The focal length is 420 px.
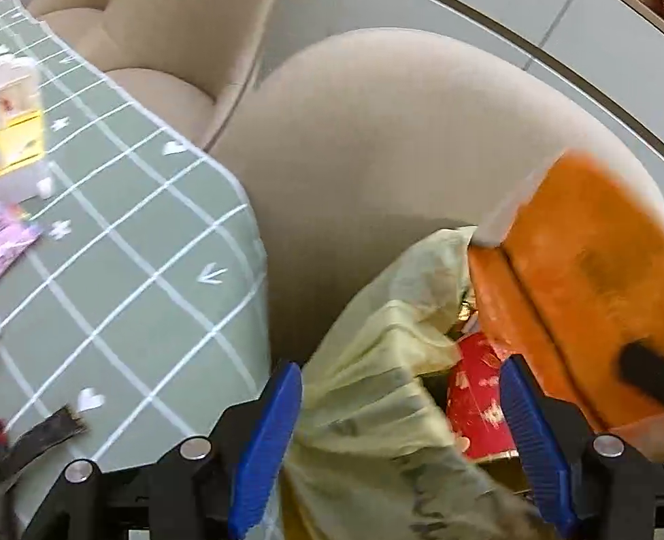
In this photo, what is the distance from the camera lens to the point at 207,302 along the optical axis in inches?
8.87

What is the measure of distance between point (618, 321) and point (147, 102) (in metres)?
0.89

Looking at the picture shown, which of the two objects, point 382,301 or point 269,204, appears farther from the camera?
point 269,204

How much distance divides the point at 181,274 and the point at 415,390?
0.14m

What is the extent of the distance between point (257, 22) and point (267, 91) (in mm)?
516

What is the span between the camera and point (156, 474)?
0.227ft

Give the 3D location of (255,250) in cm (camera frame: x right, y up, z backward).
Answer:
(-5.0, 1.2, -27.0)

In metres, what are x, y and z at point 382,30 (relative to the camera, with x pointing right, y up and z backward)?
(0.028, 0.157, -0.242)

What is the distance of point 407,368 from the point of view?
17.7 centimetres

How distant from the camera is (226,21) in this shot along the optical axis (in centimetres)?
66.4

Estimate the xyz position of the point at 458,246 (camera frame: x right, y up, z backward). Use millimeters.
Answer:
(80, 15, -257)

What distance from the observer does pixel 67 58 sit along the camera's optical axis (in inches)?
12.18

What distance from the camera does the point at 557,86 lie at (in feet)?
2.14

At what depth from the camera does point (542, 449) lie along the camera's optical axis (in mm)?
74

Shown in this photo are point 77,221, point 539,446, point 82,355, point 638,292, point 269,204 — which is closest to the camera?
point 539,446

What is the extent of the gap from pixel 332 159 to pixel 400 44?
0.289ft

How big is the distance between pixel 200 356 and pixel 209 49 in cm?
70.6

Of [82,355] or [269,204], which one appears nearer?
[82,355]

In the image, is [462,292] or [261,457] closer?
[261,457]

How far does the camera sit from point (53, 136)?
0.26m

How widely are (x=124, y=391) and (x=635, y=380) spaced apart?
23.1cm

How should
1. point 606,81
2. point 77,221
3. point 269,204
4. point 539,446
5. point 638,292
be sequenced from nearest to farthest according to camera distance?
1. point 539,446
2. point 638,292
3. point 77,221
4. point 269,204
5. point 606,81

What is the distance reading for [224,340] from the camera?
218 mm
